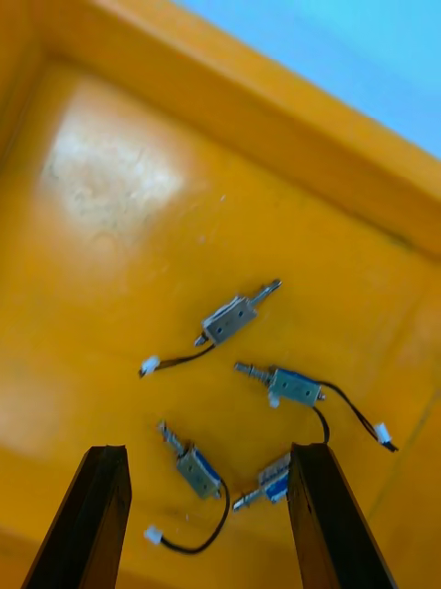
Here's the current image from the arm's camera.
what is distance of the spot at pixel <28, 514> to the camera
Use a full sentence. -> Along the camera's viewing axis, the spot at pixel <28, 514> is 0.221 m out.
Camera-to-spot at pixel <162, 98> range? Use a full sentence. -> The z-distance from the camera to the spot at pixel <162, 98> is 0.189 m.
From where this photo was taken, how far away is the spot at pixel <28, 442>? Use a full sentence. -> From the viewpoint of this photo, the spot at pixel <28, 442> is 0.215 m away.
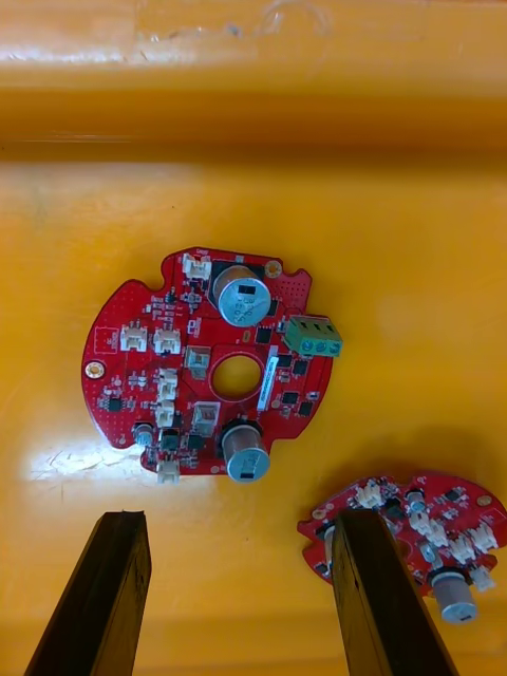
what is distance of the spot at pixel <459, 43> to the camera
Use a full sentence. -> Along the camera's viewing axis, the spot at pixel <459, 43> is 0.125 m out.
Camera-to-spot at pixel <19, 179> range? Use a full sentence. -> The z-distance from the camera to the spot at pixel <19, 179> is 0.132 m.
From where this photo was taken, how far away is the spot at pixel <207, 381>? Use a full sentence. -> From the viewpoint of this photo, the spot at pixel <207, 381> is 0.153 m away.
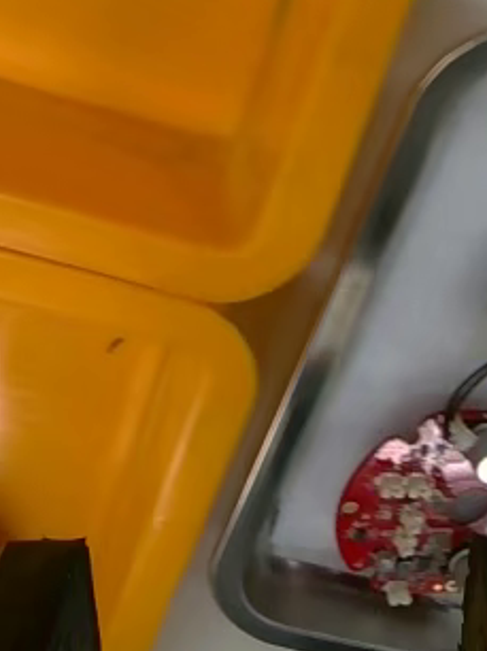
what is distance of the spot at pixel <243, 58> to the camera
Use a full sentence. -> Along the camera's viewing axis, the spot at pixel <243, 58> is 0.252 m out.
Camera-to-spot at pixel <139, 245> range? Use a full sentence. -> The z-distance from the camera to the spot at pixel <139, 245> is 0.214 m.
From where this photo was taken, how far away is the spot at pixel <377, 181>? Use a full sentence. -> From the viewpoint of this photo, the spot at pixel <377, 181> is 0.248 m away.
